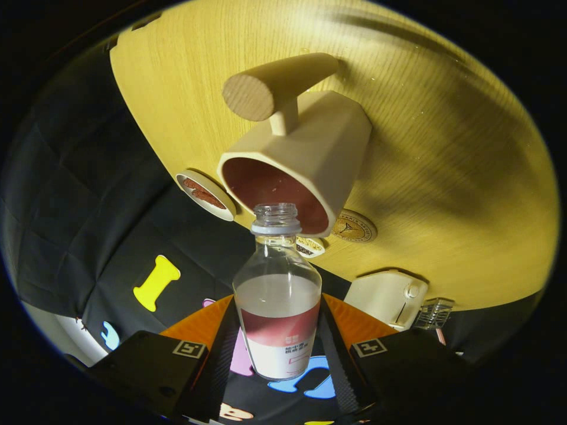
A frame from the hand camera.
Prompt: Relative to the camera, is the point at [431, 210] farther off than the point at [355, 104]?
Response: Yep

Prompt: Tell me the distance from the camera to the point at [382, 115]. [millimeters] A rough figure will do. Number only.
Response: 126

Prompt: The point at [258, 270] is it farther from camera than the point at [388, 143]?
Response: Nope

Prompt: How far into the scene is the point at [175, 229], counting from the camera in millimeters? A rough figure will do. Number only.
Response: 768

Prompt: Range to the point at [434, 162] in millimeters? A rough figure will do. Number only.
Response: 132

